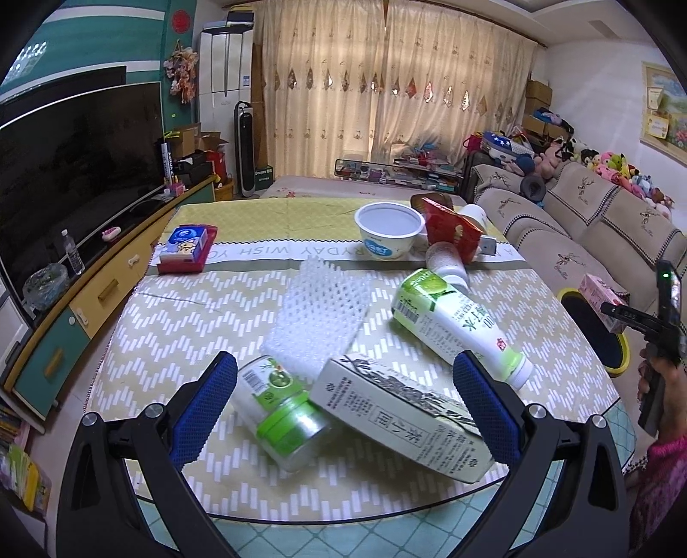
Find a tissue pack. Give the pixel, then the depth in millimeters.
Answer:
(184, 246), 314 millimeters

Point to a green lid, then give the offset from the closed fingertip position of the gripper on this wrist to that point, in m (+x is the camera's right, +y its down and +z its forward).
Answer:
(281, 407), offset (-0.037, 0.043, 0.017)

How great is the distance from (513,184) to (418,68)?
154.2cm

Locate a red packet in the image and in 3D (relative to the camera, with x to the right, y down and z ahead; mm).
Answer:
[453, 229], at (143, -69, 313)

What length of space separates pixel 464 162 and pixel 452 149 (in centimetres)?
24.7

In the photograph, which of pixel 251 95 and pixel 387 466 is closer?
pixel 387 466

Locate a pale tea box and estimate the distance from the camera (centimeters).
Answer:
[399, 420], 13.4 centimeters

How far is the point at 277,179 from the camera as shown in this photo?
2.513 meters

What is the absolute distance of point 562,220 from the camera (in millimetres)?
1440

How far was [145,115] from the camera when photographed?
1.171 metres

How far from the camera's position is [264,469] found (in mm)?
151

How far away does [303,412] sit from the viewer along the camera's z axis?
147mm

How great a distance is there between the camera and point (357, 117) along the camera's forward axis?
244.2cm

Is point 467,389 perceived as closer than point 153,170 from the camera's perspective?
Yes

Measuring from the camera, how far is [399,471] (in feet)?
0.515

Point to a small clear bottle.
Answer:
[446, 262]

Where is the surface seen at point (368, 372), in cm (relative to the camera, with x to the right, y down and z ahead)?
(1.7, 5.6, 15.9)

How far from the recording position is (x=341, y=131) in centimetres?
252.9

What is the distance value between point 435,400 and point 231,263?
0.299m

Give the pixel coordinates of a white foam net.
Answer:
(320,317)

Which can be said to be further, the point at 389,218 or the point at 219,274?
the point at 389,218

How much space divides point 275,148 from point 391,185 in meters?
1.367

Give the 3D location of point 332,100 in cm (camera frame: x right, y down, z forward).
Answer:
(-9.2, -193.2, 230.0)
